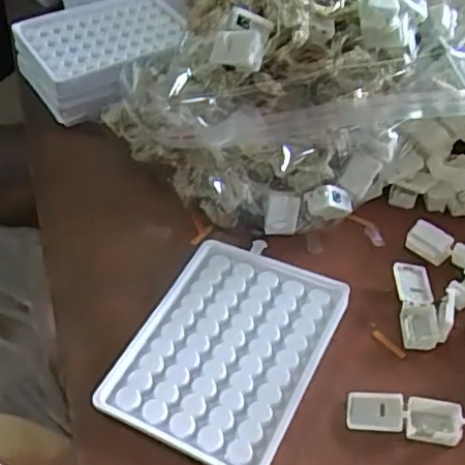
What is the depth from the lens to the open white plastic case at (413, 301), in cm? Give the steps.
Opposite edges: (410, 264), (422, 350)
True span across the line of sight ≈ 5.1 cm
Span in the image = sqrt((422 - 410)^2 + (350 - 264)^2) = 87 px
Focal length ≈ 660 px
Depth = focal length * true span / span in the image = 660 * 5.1 / 87 = 38.7 cm
